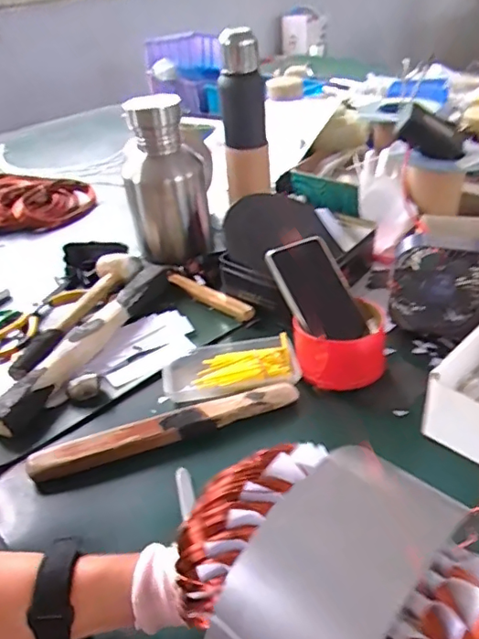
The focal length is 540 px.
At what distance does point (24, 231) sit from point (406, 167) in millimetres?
712

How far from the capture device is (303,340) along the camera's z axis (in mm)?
609

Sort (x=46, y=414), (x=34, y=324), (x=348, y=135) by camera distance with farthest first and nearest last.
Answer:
(x=348, y=135) → (x=34, y=324) → (x=46, y=414)

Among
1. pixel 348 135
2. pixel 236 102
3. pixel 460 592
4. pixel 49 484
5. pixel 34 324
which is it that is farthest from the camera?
pixel 348 135

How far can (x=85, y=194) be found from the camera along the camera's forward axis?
1.121 m

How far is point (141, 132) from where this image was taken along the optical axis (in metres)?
0.767

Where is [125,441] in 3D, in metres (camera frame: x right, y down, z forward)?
(-0.114, 0.123, 0.542)

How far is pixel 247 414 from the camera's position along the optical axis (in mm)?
576

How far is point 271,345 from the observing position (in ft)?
2.152

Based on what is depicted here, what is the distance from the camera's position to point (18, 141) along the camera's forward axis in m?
1.511

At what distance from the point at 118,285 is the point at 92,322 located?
3.91 inches

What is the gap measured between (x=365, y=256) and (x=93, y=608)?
0.614 m

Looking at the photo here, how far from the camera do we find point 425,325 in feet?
2.218

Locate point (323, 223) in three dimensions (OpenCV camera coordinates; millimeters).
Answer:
(128, -146, 821)

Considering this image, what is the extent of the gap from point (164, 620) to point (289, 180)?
0.793 m

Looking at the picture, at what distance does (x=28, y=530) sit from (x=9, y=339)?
0.307 metres

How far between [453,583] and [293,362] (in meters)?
0.417

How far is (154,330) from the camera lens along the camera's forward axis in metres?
0.716

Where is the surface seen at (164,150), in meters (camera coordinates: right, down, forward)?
(-0.108, -0.243, 0.790)

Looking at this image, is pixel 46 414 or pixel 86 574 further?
pixel 46 414

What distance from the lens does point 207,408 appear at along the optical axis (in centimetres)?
57.7

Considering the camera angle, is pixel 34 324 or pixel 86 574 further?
pixel 34 324

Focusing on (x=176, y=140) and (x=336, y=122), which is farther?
(x=336, y=122)
